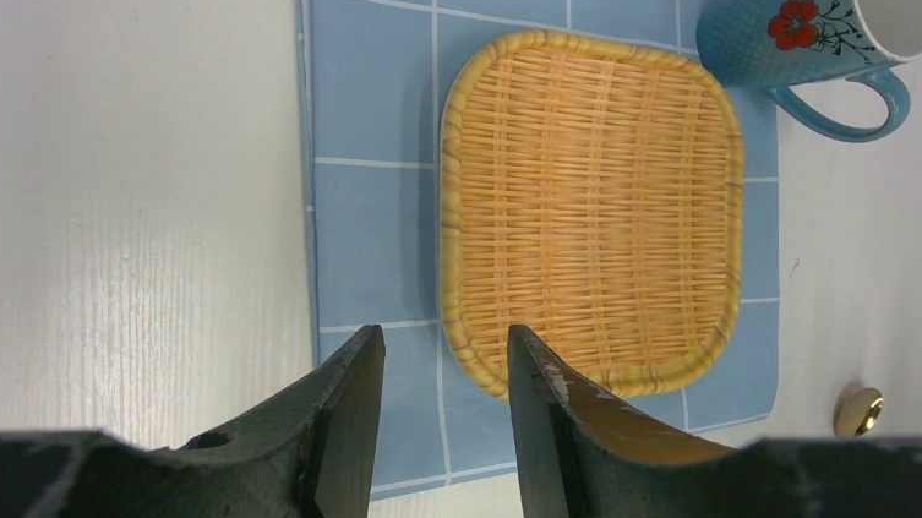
Turned upside down, would this picture show the blue ceramic mug on the gripper's right?
=> no
To blur out the blue ceramic mug for privacy, which half of the image should I blur, right or left?
=> right
